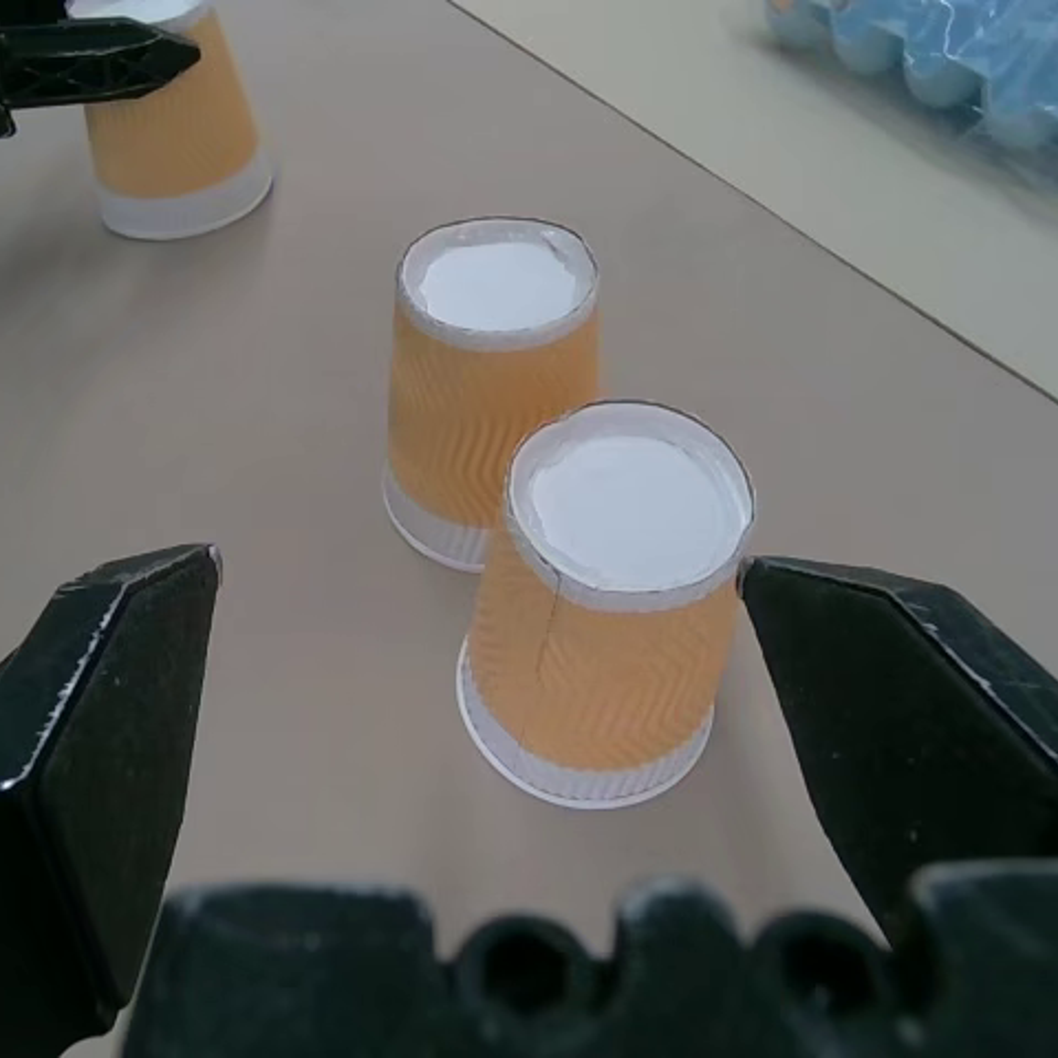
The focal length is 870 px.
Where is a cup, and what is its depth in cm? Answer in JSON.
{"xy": [591, 662], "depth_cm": 18.7}
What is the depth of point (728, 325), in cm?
33.9
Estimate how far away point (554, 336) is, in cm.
22.7
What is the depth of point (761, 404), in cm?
30.9
